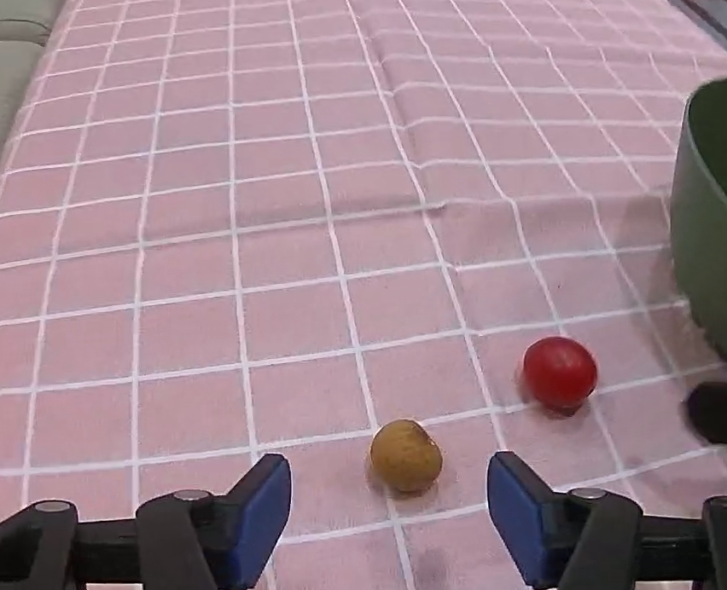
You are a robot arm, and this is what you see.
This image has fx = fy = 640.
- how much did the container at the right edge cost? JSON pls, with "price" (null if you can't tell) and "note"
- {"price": null, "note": "can't tell the price from a photo"}
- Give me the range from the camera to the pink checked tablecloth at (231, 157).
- 346 mm
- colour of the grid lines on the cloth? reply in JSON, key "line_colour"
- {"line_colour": "white"}
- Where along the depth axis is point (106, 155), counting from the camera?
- 348 mm
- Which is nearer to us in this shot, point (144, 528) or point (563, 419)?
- point (144, 528)
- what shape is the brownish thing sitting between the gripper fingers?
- roughly round, like a ball
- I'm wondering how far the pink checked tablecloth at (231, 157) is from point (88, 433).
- 176 mm
